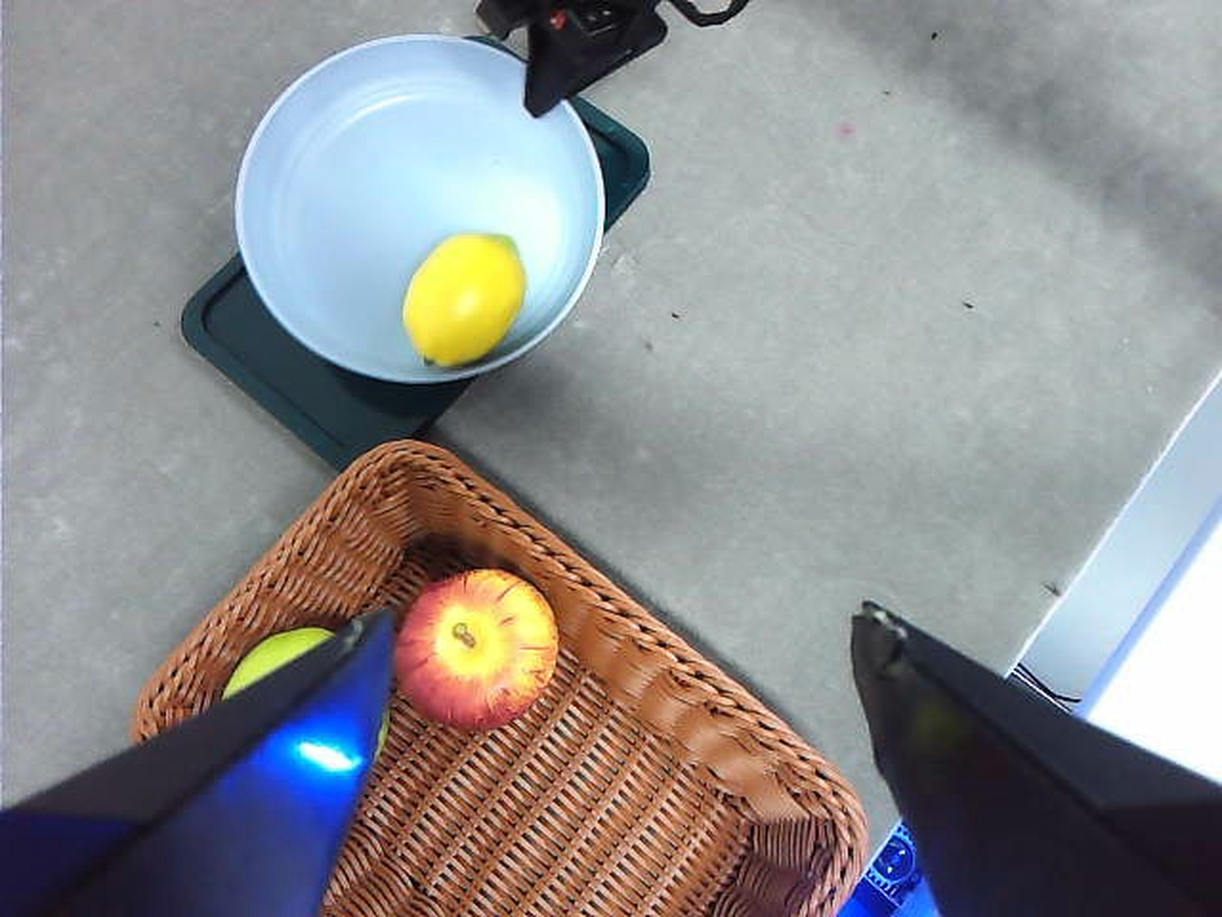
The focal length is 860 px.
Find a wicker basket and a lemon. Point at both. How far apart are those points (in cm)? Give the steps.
Wicker basket: pixel (573, 803), depth ≈ 42.6 cm
Lemon: pixel (464, 298), depth ≈ 45.4 cm
Difference across the image ≈ 25.9 cm
Depth difference = 45.4 - 42.6 = 2.8 cm
Total distance = sqrt(difference across the image^2 + depth difference^2) = sqrt(25.9^2 + 2.8^2) = 26.1 cm
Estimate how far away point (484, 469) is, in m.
0.49
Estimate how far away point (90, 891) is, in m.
0.07
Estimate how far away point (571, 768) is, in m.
0.43
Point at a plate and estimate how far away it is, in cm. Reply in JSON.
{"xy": [363, 170], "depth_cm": 51.4}
